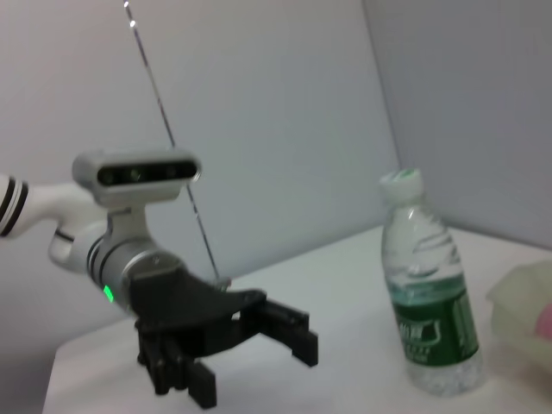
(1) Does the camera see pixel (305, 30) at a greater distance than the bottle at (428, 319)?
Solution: yes
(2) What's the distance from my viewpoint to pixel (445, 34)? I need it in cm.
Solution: roughly 68.7 centimetres
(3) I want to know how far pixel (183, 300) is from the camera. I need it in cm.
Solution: roughly 34.6 centimetres
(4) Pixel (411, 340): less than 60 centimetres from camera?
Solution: yes
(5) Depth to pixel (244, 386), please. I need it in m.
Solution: roughly 0.500 metres
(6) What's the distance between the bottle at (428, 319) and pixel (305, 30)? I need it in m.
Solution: roughly 0.594 metres
